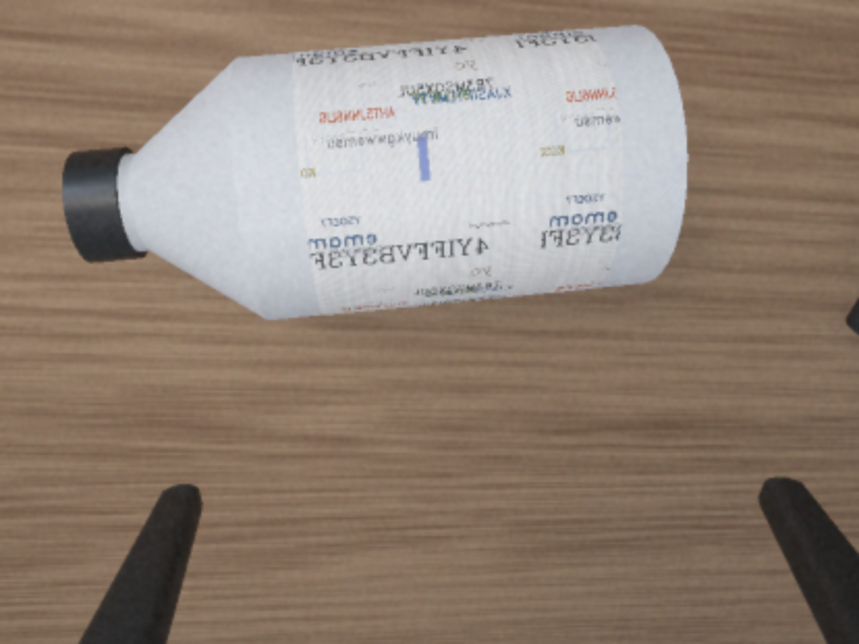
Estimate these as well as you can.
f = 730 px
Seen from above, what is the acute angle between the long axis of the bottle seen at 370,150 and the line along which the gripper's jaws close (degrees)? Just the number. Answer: 2
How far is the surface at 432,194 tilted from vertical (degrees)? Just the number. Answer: 70
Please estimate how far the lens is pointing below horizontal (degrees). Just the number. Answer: 52
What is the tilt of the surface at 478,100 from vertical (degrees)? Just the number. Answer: 36
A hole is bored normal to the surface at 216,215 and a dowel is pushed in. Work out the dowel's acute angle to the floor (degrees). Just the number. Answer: 50
